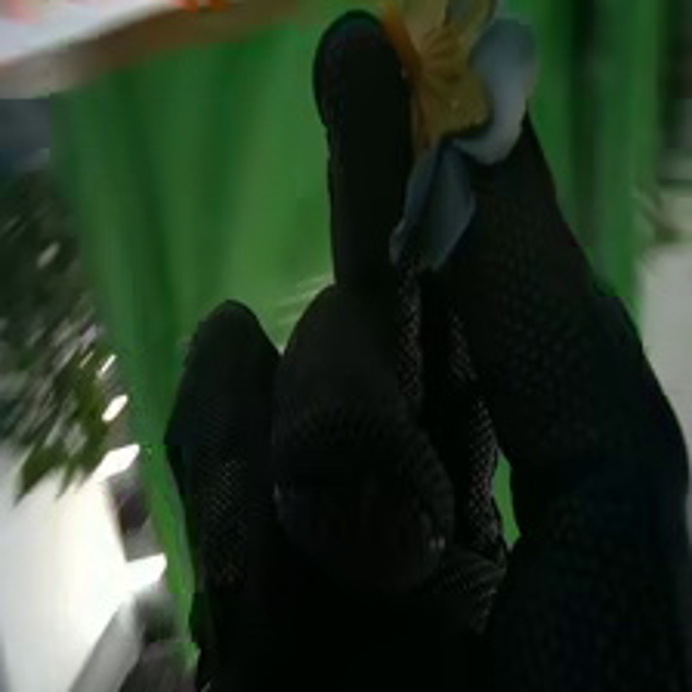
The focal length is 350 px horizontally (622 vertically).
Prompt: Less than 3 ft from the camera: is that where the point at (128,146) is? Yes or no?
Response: No

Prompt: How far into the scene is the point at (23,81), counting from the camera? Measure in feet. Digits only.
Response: 0.9

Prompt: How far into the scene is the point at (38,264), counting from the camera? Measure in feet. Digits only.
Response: 7.6

